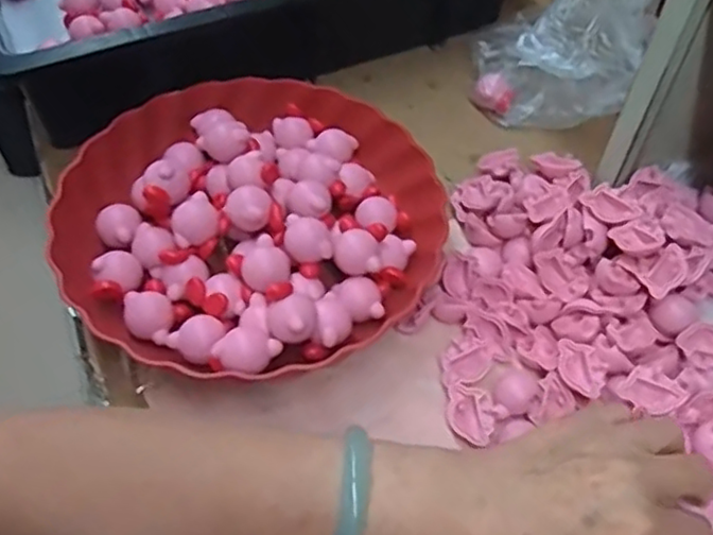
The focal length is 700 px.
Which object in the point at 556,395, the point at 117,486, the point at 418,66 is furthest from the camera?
the point at 418,66

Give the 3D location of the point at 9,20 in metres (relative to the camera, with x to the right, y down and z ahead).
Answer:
(-0.321, -0.228, 0.660)

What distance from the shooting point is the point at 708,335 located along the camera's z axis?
0.43 m

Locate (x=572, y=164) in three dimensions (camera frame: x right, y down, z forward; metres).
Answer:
(0.160, -0.077, 0.515)

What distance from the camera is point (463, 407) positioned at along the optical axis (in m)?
0.41

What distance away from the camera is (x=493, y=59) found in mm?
595

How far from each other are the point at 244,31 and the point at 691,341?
38.3 centimetres

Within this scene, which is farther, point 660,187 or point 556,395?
point 660,187

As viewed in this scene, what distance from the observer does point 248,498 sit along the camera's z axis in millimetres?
309

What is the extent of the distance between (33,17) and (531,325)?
534mm

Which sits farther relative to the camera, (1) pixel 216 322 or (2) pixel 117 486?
(1) pixel 216 322

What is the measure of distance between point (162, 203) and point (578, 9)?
0.35 meters

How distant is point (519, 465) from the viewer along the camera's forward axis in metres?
0.34

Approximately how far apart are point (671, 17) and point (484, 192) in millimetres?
168

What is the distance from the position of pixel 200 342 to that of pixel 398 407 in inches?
4.98

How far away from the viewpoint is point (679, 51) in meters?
0.40

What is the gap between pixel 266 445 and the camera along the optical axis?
1.031ft

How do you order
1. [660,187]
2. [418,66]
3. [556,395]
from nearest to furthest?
[556,395]
[660,187]
[418,66]

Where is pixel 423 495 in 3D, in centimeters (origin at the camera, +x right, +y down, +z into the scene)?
(3.0, 10.2, 31.3)

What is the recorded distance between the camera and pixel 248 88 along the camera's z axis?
53.0 cm

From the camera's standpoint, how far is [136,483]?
11.79 inches

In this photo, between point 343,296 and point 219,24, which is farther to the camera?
point 219,24

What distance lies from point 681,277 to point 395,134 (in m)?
0.22
